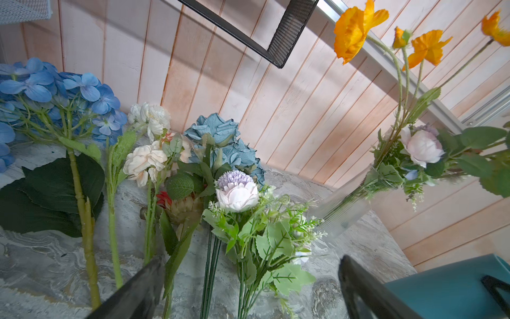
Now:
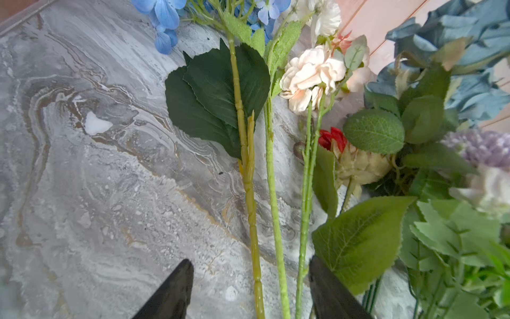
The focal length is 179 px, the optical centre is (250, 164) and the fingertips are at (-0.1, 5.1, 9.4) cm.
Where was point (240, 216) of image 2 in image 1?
[86, 284]
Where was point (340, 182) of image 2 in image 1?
[180, 225]
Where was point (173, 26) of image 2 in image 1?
[3, 153]
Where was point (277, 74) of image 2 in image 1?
[120, 165]
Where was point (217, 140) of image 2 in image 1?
[55, 228]
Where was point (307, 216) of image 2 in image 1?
[148, 258]
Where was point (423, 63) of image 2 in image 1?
[203, 144]
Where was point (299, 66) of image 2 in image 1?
[132, 158]
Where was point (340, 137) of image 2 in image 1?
[168, 195]
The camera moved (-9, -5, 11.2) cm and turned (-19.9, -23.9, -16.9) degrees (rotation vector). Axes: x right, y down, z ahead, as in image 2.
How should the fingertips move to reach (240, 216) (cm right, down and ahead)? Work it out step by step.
In image 1: (86, 284)
Lens distortion: small
With the camera's turn undone = (86, 284) rotated by (19.9, 23.9, 16.9) degrees = (188, 166)
Disparity in x = 188 - 240 = -52 px
Pixels from centre = 188 - 250 = -62 px
Depth = (focal length * move right - pixels from centre * move ahead) / disparity = (179 * (-9) - (-62) * 11.2) / (-52) = (-1611 - (-694.4)) / (-52) = -916.6 / (-52) = 17.6 cm
Right of the camera ~ -0.9 cm
Down from the camera ~ 4.8 cm
From the fingertips = (right, down, depth) - fingertips = (-0.9, 4.8, 17.6) - (-0.1, 5.1, 9.4) = (-0.8, -0.3, 8.2) cm
Between the fingers? no
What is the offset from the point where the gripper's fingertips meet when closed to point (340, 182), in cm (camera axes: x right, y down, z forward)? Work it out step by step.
In image 1: (180, 225)
Lens distortion: small
With the camera's turn undone = (180, 225) rotated by (19.9, 23.9, 16.9) degrees = (255, 149)
Disparity in x = 255 - 340 = -85 px
Pixels from centre = 255 - 250 = 5 px
Depth = (focal length * move right - pixels from centre * move ahead) / disparity = (179 * (-9) - 5 * 11.2) / (-85) = (-1611 - 56) / (-85) = -1667 / (-85) = 19.6 cm
Right of the camera ~ 9.9 cm
Down from the camera ~ 1.8 cm
From the fingertips = (right, down, depth) - fingertips = (9.9, 1.8, 19.6) - (-0.1, 5.1, 9.4) = (10.0, -3.3, 10.2) cm
Between the fingers? no
